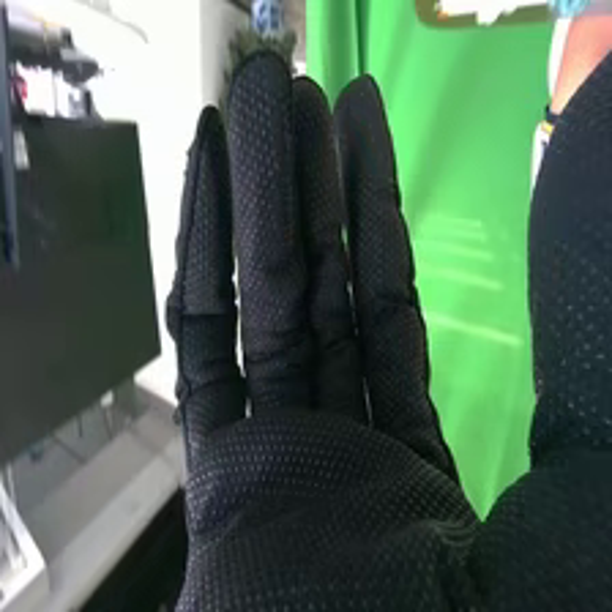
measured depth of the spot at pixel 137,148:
66 centimeters
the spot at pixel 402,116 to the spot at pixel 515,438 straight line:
97 centimeters
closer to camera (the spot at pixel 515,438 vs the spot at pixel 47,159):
the spot at pixel 47,159
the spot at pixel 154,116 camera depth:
202 centimeters
